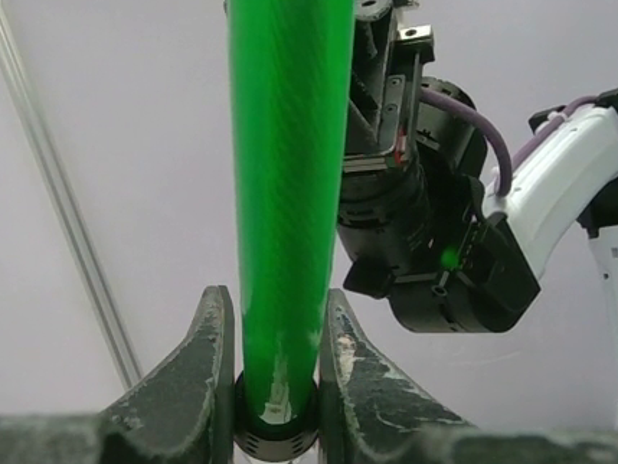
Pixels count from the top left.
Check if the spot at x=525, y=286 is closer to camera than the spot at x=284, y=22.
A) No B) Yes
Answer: A)
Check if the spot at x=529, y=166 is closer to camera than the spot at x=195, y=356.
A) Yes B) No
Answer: B)
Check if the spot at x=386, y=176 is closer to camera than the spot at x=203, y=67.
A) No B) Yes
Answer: B)
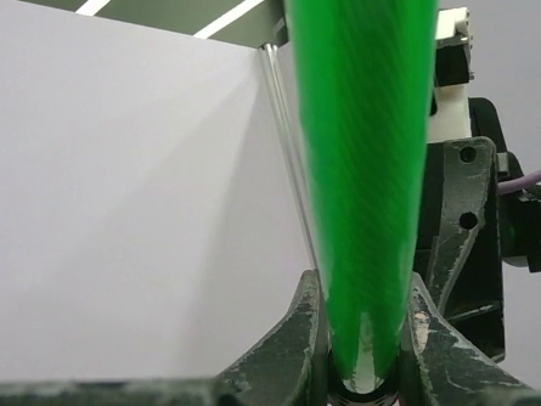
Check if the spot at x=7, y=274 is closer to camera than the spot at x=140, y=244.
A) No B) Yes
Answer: B)
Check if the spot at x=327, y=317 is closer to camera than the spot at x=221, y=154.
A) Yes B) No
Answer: A)
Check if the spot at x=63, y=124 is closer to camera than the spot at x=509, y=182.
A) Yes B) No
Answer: B)
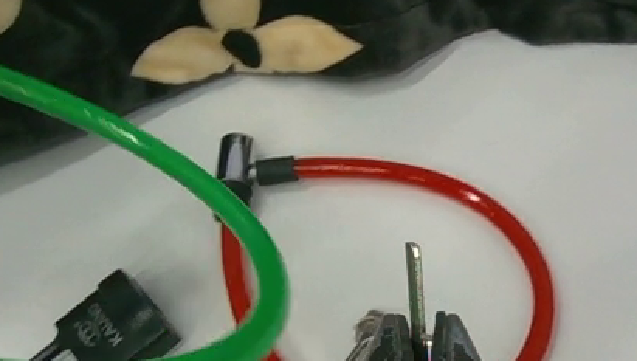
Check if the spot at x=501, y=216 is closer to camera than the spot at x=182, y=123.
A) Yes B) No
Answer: A)
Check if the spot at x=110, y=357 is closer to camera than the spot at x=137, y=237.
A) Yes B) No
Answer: A)
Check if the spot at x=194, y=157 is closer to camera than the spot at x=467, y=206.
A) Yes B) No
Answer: B)
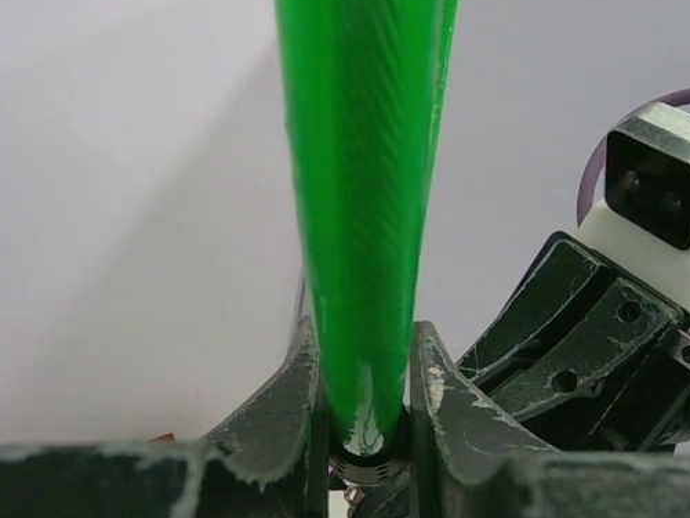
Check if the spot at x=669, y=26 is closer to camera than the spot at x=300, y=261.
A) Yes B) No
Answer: A)
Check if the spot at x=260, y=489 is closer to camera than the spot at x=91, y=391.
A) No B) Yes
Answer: B)
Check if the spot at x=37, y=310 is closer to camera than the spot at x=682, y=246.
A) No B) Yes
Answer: A)
